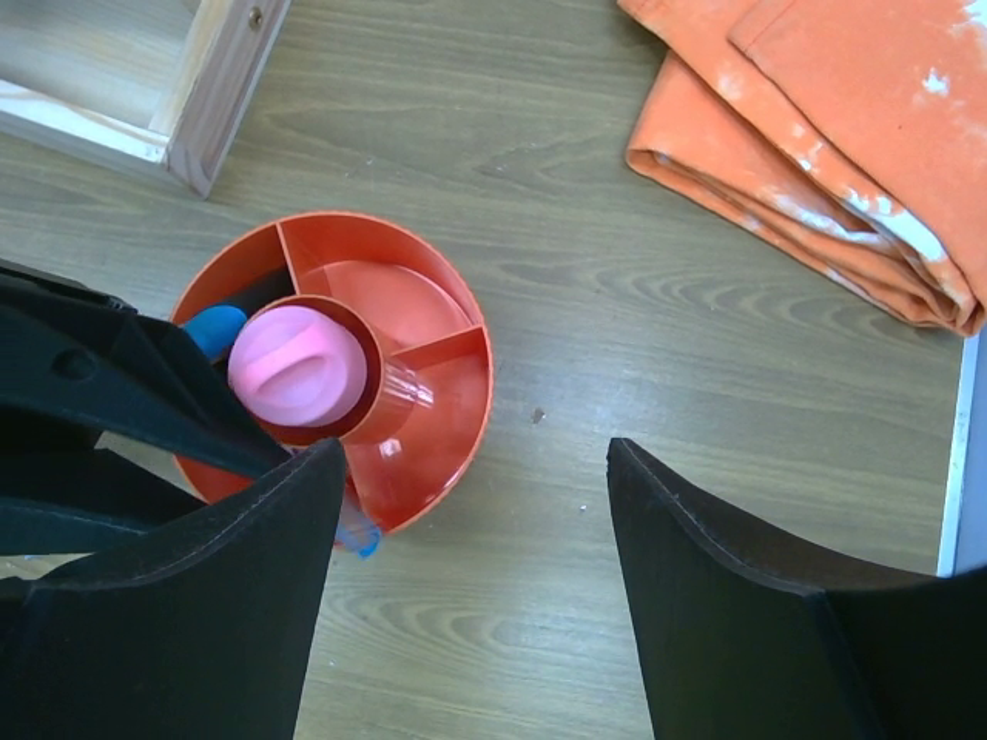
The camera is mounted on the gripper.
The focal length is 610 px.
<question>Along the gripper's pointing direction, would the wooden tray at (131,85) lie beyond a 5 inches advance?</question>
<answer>Yes.</answer>
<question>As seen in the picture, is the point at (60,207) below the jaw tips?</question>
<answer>No.</answer>
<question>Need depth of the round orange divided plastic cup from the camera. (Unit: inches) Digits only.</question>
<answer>13.1</answer>
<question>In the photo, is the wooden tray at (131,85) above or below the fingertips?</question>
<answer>Above.</answer>
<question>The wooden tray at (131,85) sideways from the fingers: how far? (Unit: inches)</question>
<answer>left by 8.6</answer>
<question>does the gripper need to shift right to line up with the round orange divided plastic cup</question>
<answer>No.</answer>
